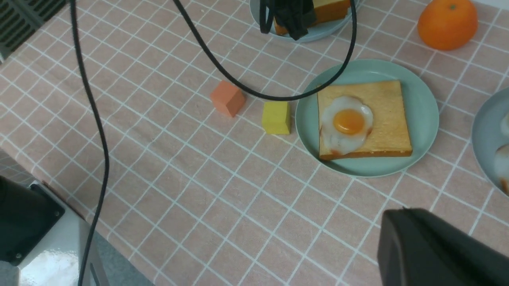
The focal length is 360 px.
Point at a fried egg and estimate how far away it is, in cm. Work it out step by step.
Location: (347, 116)
Endpoints: (327, 147), (361, 102)
Size in the image = sqrt((361 - 327)^2 + (147 - 102)^2) = 56 px
Actual size: about 7.9 cm
Depth = focal length * actual size / size in the image = 360 * 7.9 / 56 = 50.8 cm
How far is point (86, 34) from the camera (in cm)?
71.5
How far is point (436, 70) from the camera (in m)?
0.524
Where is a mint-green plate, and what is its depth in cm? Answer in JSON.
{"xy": [366, 70], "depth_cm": 53.8}
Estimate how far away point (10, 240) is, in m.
0.463
